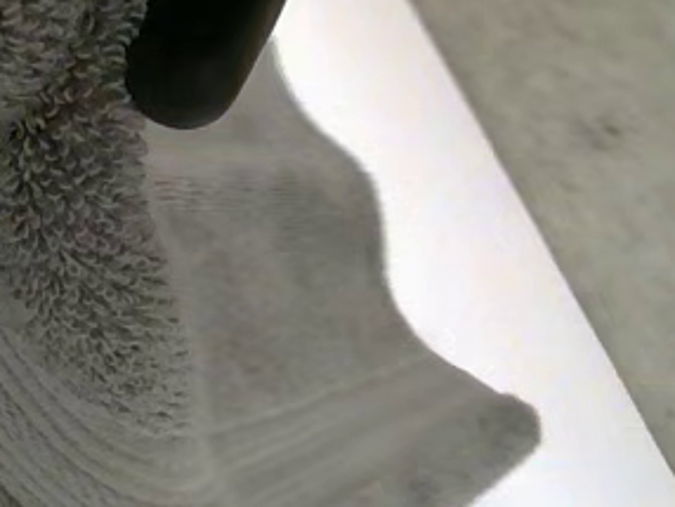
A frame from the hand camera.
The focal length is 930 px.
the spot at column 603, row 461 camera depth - 24.0 inches.
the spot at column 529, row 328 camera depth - 24.3 inches.
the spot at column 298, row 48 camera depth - 21.6 inches.
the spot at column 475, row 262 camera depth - 23.7 inches.
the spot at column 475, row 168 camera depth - 26.6 inches.
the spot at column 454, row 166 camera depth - 25.5 inches.
